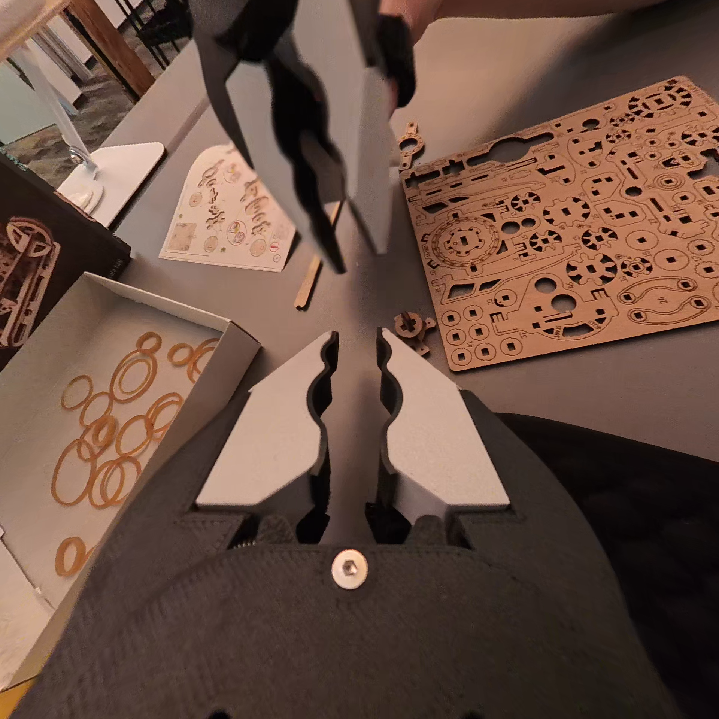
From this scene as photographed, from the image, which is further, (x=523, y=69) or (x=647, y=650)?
(x=523, y=69)

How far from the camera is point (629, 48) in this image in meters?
0.22

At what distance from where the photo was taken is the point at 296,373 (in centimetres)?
10.3

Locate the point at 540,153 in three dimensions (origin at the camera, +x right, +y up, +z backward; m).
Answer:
(0.120, 0.136, -0.199)

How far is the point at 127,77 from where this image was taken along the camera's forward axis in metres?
2.07

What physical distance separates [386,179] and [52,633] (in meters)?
0.25

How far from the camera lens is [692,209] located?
0.513 feet

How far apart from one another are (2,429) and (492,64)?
19.04 inches

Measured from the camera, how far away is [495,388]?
0.497 ft

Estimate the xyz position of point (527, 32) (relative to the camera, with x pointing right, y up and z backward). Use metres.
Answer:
(0.143, 0.279, -0.257)

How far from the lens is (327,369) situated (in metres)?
0.10

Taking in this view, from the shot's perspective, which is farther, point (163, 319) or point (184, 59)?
point (184, 59)

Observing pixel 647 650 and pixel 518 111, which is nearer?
pixel 647 650

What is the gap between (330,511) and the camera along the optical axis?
0.493ft

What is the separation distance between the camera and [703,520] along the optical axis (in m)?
0.10

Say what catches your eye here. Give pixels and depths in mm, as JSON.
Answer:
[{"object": "instruction sheet", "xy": [229, 229], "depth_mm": 256}, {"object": "grey bench", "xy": [583, 397], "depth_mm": 139}, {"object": "wooden parts sheet", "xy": [576, 233], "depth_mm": 170}, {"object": "wooden stick", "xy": [309, 280], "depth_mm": 211}]

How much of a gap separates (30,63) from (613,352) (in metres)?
0.52

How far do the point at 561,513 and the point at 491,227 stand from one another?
0.17 metres
